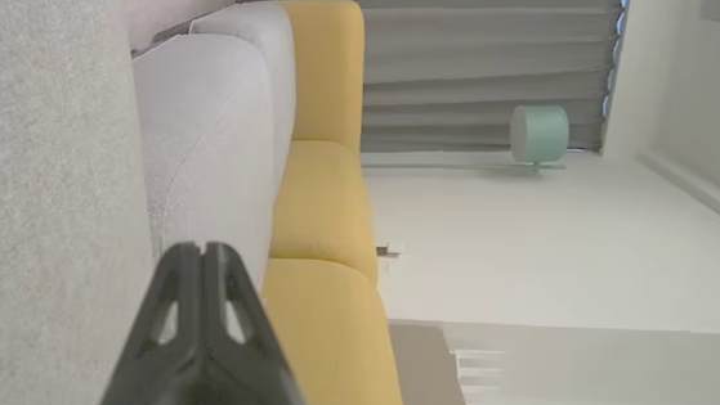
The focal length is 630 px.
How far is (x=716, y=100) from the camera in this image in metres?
3.468

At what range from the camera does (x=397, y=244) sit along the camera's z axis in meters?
2.649

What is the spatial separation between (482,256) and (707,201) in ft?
4.240

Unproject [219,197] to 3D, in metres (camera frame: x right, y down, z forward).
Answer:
(-0.181, -0.007, 0.808)

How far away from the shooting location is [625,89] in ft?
12.593

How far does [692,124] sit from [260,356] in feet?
12.944

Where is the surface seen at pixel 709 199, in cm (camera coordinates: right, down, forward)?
(152.8, -1.0, 326.1)

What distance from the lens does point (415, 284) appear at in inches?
91.97

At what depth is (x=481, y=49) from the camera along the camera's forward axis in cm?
373.0

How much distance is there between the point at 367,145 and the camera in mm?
3880

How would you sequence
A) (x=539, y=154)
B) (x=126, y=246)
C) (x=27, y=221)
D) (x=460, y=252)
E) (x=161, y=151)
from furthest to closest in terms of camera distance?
(x=539, y=154) > (x=460, y=252) > (x=161, y=151) > (x=126, y=246) > (x=27, y=221)

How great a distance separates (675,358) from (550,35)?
2.074 m

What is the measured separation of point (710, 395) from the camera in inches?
88.97

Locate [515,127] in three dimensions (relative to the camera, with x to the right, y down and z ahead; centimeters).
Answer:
(76.2, -38.1, 349.9)

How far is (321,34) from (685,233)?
1.694 m

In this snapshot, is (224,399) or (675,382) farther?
(675,382)

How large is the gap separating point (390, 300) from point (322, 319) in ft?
2.461

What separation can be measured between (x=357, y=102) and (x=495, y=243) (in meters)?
0.843

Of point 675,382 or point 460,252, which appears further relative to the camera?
point 460,252

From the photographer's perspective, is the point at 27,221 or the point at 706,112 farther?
the point at 706,112

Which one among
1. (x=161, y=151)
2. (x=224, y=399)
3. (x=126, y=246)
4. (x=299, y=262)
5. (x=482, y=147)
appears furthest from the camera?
(x=482, y=147)

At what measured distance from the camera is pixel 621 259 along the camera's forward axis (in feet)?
8.729

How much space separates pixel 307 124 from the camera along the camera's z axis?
2.839m
